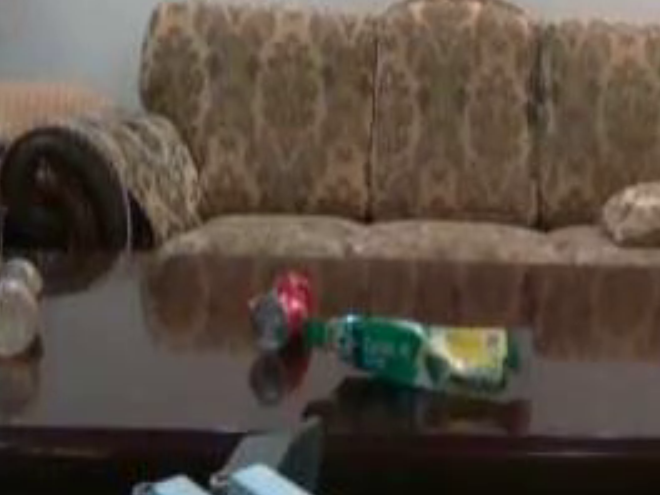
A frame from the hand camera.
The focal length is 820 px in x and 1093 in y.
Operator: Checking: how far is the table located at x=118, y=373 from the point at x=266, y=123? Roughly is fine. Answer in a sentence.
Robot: The point at x=266, y=123 lies at a distance from the table located at x=118, y=373 of about 5ft.
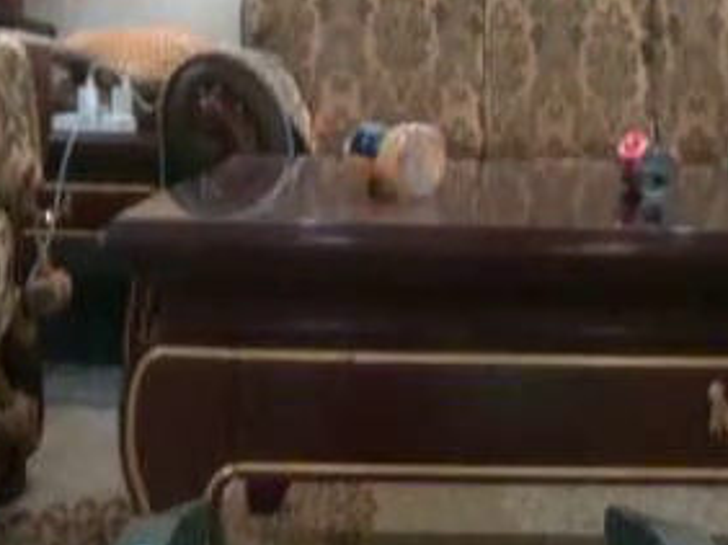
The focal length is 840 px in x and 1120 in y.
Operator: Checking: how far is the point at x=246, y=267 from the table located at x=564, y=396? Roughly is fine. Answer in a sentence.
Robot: The table located at x=564, y=396 lies at a distance from the point at x=246, y=267 of about 1ft.
